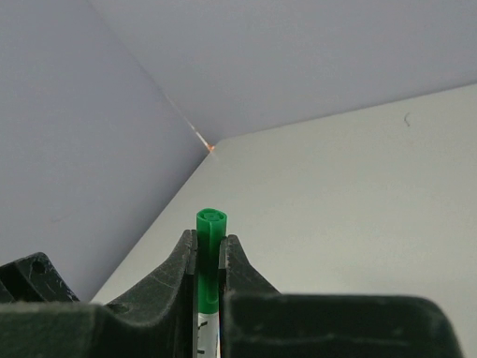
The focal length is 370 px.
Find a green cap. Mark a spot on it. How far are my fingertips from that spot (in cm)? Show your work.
Where the fingertips would meet: pixel (222, 238), depth ≈ 14.9 cm
Green cap: pixel (210, 227), depth ≈ 14.4 cm
Forward = object depth - fingertip depth = 14.4 - 14.9 = -0.5 cm
Right of the fingertips ≈ -0.4 cm
Down from the fingertips ≈ -0.5 cm
Straight-line distance = √(forward² + right² + down²) = √((-0.5)² + (-0.4)² + (-0.5)²) = 0.8 cm
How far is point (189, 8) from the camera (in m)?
0.665
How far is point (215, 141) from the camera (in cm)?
93.6
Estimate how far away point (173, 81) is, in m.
0.844
